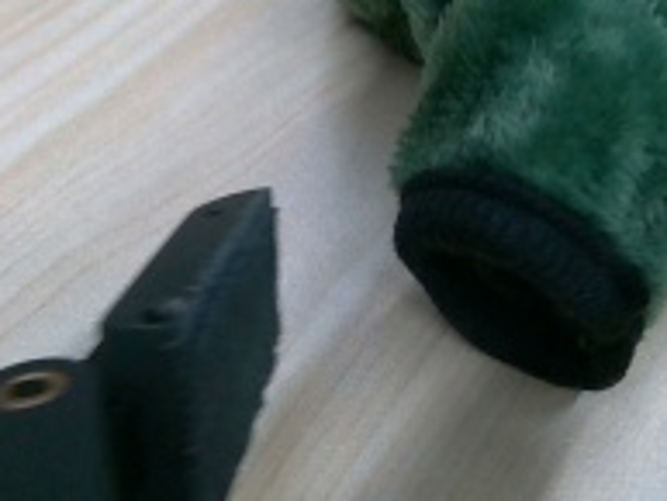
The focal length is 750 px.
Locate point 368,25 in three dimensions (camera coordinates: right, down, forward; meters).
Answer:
(0.008, -0.049, 0.161)

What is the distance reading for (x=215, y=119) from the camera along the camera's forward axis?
14.9 cm

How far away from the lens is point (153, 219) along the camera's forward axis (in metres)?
0.138

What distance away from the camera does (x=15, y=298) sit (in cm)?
13.0

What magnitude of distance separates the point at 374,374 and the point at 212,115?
61 mm

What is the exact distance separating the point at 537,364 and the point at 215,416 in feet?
0.222

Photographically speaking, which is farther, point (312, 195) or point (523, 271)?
point (312, 195)

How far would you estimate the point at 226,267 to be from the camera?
0.080 metres

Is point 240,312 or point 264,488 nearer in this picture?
point 240,312

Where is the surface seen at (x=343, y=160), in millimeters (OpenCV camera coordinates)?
(2, -18, 146)

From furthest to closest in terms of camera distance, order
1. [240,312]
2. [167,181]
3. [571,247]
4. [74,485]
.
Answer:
1. [167,181]
2. [571,247]
3. [240,312]
4. [74,485]

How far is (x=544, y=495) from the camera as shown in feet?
0.387

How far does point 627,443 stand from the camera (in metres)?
0.122

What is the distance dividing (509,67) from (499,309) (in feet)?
0.143

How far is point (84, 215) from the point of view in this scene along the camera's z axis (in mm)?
138

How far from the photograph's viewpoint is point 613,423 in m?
0.124

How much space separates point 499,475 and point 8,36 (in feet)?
0.415

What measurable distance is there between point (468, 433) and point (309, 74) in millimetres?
79

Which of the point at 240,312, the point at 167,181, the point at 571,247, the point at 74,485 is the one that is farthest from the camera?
the point at 167,181

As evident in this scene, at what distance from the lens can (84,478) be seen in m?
0.058

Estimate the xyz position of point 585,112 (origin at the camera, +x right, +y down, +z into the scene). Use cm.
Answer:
(3.3, -1.8, 9.4)

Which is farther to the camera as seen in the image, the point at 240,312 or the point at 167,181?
the point at 167,181

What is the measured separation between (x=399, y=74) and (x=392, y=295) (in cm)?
5.1
